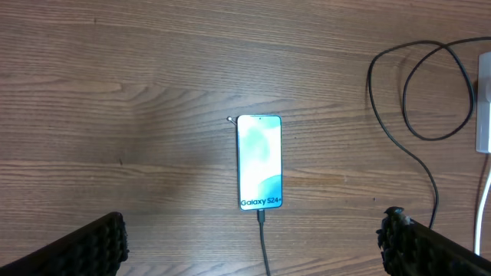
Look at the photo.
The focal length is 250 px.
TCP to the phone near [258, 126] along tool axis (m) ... 0.31
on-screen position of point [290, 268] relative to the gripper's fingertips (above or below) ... below
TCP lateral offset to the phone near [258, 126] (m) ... 0.02 right
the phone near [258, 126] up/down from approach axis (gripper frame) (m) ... 0.09 down
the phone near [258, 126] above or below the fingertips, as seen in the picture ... above
